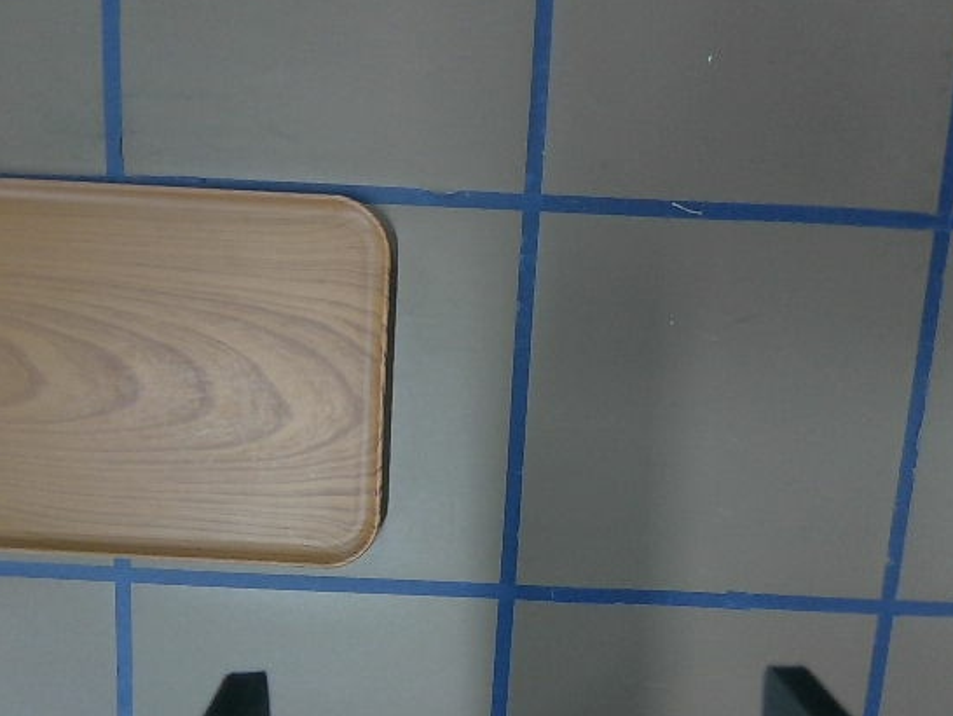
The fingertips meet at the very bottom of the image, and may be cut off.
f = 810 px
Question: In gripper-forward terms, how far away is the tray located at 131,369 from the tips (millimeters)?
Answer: 336 mm.

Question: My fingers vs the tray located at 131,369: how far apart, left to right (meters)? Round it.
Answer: Left by 0.21 m.

